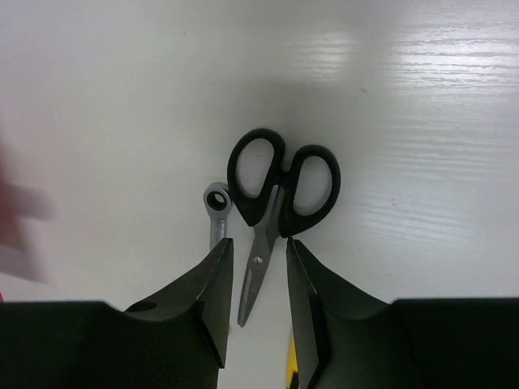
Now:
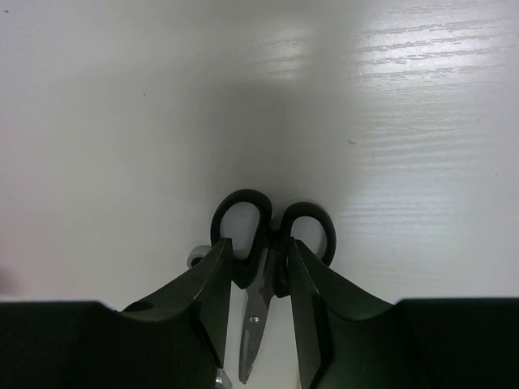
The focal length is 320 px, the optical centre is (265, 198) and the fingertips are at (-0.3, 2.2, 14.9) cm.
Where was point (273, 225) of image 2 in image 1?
[285, 166]
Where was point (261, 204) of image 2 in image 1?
[276, 143]
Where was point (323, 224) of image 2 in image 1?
[331, 166]
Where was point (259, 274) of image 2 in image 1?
[268, 212]
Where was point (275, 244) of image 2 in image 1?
[284, 181]
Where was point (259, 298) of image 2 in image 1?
[265, 239]
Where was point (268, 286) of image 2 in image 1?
[274, 226]
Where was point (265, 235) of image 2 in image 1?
[276, 171]
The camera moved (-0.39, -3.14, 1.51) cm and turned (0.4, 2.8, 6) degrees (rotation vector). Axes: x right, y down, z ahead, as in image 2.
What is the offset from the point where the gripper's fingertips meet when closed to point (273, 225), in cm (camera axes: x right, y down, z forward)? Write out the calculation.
Same point in image 1: (285, 166)
Lens distortion: small
Without the rotation = (285, 166) rotated by (-0.4, -2.8, -6) degrees = (266, 167)
Parallax in y = 167 − 225 = -58 px
Pixels from centre = 167 − 198 = -31 px
Depth = (focal length × move down − pixels from centre × move ahead) ÷ parallax = (320 × (-3.14) − (-31) × 1.51) ÷ (-58) = (-1004.8 − (-46.81)) ÷ (-58) = -957.99 ÷ (-58) = 16.5 cm
Right of the camera = (x − centre x) × depth ÷ focal length = (273 − 265) × 16.5 ÷ 320 = 0.4 cm
Down from the camera = (y − centre y) × depth ÷ focal length = (225 − 198) × 16.5 ÷ 320 = 1.4 cm
Offset = (right, down, depth) − fingertips = (0.4, 1.4, 16.5) − (-0.3, 2.2, 14.9) = (0.7, -0.8, 1.6) cm
If I closed now, would that point be between the fingertips? no
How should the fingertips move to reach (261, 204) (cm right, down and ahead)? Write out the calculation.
Same point in image 1: (276, 143)
Lens distortion: small
Without the rotation = (276, 143) rotated by (-0.4, -2.8, -6) degrees = (255, 145)
Parallax in y = 145 − 204 = -59 px
Pixels from centre = 145 − 198 = -53 px
Depth = (focal length × move down − pixels from centre × move ahead) ÷ parallax = (320 × (-3.14) − (-53) × 1.51) ÷ (-59) = (-1004.8 − (-80.03)) ÷ (-59) = -924.77 ÷ (-59) = 15.7 cm
Right of the camera = (x − centre x) × depth ÷ focal length = (261 − 265) × 15.7 ÷ 320 = -0.2 cm
Down from the camera = (y − centre y) × depth ÷ focal length = (204 − 198) × 15.7 ÷ 320 = 0.3 cm
Offset = (right, down, depth) − fingertips = (-0.2, 0.3, 15.7) − (-0.3, 2.2, 14.9) = (0.1, -1.9, 0.8) cm
If I closed now, would that point be between the fingertips? no
